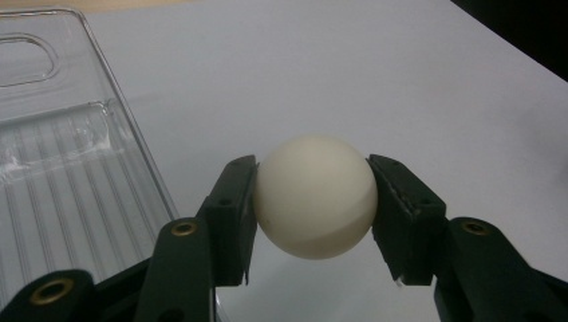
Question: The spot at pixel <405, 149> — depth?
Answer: The spot at pixel <405, 149> sits about 27.3 centimetres away.

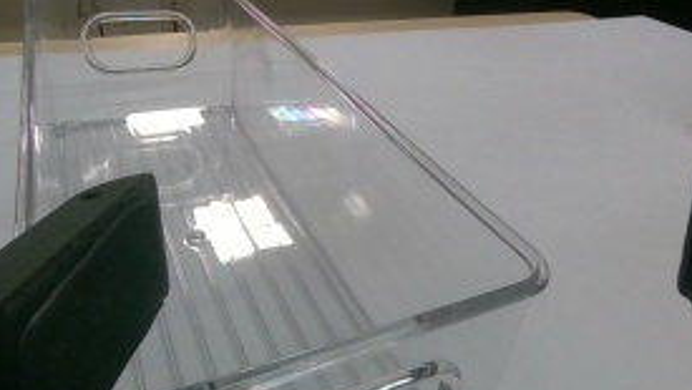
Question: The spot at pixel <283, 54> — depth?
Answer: The spot at pixel <283, 54> sits about 23.6 centimetres away.

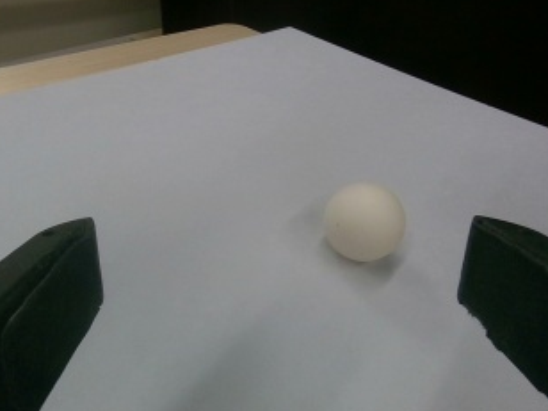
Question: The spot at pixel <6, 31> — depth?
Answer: The spot at pixel <6, 31> sits about 118.0 centimetres away.

